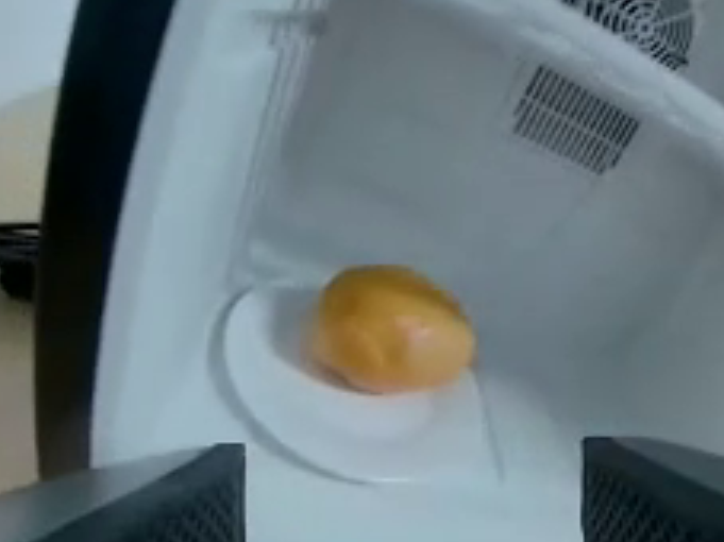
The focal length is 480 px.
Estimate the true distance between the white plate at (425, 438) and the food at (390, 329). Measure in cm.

6.9

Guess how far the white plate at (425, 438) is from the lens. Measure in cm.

24.9

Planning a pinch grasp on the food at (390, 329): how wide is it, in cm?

8.5

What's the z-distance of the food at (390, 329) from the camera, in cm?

23.6

